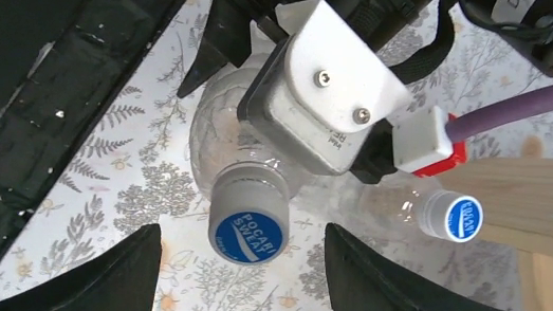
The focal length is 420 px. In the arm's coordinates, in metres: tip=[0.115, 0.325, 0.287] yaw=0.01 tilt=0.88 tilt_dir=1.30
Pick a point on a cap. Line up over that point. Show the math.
Cap: at (249, 227)
Spot straight below the gripper: (241, 233)
Gap right in the image ≈ 0.002 m
Gap up in the image ≈ 0.002 m
Image right, in the arm's axes = (cos(yaw), sin(yaw)) = (cos(0.01), sin(0.01)) = (1.000, 0.010)
Image up, in the arm's axes = (-sin(yaw), cos(yaw)) = (-0.010, 1.000)
Move = gap right · image right + gap up · image up = 0.002 · (1.000, 0.010) + 0.002 · (-0.010, 1.000) = (0.002, 0.002) m
Goal = tip + move = (0.115, 0.325) + (0.002, 0.002) = (0.117, 0.327) m
Distance to move = √(0.002² + 0.002²) = 0.003 m
Lined up before the move (within 0.02 m)? 0.003 < 0.02, so yes
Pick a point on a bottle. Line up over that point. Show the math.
Bottle: at (249, 183)
Spot straight below the gripper: (241, 233)
Gap right in the image ≈ 0.006 m
Gap up in the image ≈ 0.017 m
Image right, in the arm's axes = (cos(yaw), sin(yaw)) = (cos(0.01), sin(0.01)) = (1.000, 0.010)
Image up, in the arm's axes = (-sin(yaw), cos(yaw)) = (-0.010, 1.000)
Move = gap right · image right + gap up · image up = 0.006 · (1.000, 0.010) + 0.017 · (-0.010, 1.000) = (0.006, 0.017) m
Goal = tip + move = (0.115, 0.325) + (0.006, 0.017) = (0.121, 0.342) m
Distance to move = √(0.006² + 0.017²) = 0.018 m
Lined up before the move (within 0.02 m)? 0.018 < 0.02, so yes
